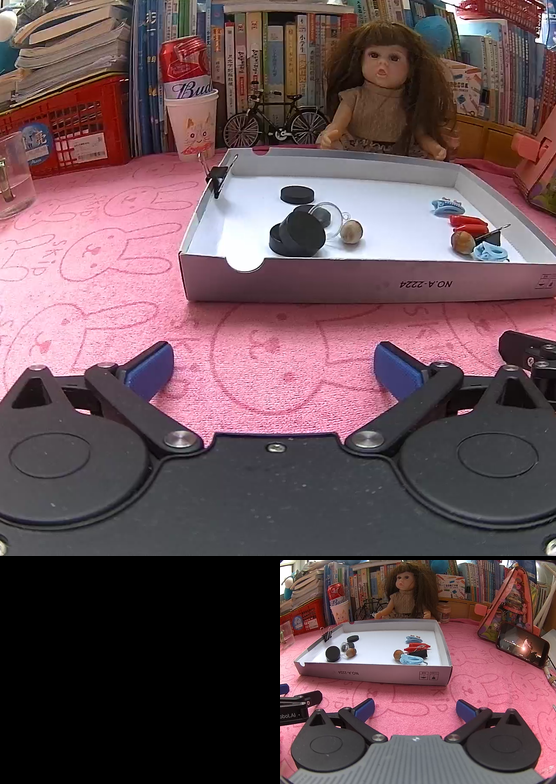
Taking depth into account, what's the distance between the pink case at (509, 605) and the hazelnut at (350, 652) in cm? No need to be exact. Around 42 cm.
Compute the depth of the pink case at (509, 605) in camera coordinates. Answer in cm. No need to be exact. I'd say 25 cm.
Tell me how much more distant the black binder clip at (419, 654) is than the spot at pixel (354, 730). Answer in cm. No need to be exact. 17 cm farther.
